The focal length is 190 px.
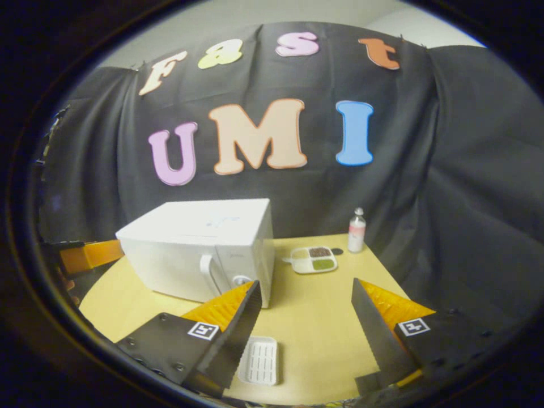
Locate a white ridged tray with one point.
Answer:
(259,359)

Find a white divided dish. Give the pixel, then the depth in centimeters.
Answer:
[314, 258], 60.4 centimeters

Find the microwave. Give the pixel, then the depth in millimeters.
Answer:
(201, 246), 339 millimeters

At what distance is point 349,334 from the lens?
0.288 metres

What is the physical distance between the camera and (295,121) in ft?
2.012

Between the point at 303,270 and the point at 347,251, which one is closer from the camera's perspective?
the point at 303,270

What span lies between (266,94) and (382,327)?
29.91 inches

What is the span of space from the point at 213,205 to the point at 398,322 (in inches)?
22.89

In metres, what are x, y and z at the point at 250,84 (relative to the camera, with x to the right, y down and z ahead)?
(-0.111, -0.535, 0.568)

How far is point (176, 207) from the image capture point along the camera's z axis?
60.1 centimetres

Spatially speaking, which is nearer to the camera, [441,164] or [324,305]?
[324,305]

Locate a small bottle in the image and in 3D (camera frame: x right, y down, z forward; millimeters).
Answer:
(356, 229), at (299, 105, 589)

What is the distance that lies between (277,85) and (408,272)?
1.281 metres

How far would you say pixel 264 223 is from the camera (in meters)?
0.475

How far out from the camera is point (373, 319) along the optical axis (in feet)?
0.243

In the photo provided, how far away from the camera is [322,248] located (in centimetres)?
65.8

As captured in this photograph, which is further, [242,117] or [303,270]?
[242,117]

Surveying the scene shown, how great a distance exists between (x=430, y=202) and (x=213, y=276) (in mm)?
921

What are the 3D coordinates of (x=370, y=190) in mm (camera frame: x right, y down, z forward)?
(409, -67, 679)

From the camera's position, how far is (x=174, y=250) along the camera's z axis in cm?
34.7

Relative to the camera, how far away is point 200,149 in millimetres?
687
